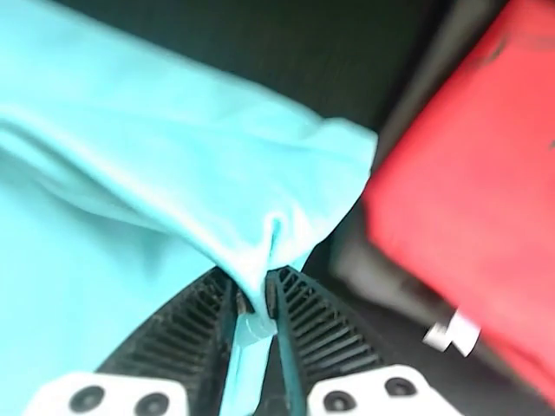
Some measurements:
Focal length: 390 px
Input: How far does the camera sit from the spot at pixel (114, 311)?
Output: around 196 millimeters
Input: which of the spot at pixel (166, 56) and the spot at pixel (377, 387) does the camera see from farther away
Output: the spot at pixel (166, 56)
Input: For the log: distance between the spot at pixel (114, 311) and the spot at pixel (303, 67)?
Output: around 158 millimeters
Input: Find the depth of the spot at pixel (303, 67).
Output: around 208 millimeters
Input: need distance the spot at pixel (394, 150) to the spot at pixel (377, 387)
Output: around 152 millimeters
Input: Depth reading at the spot at pixel (394, 150)?
Output: around 207 millimeters
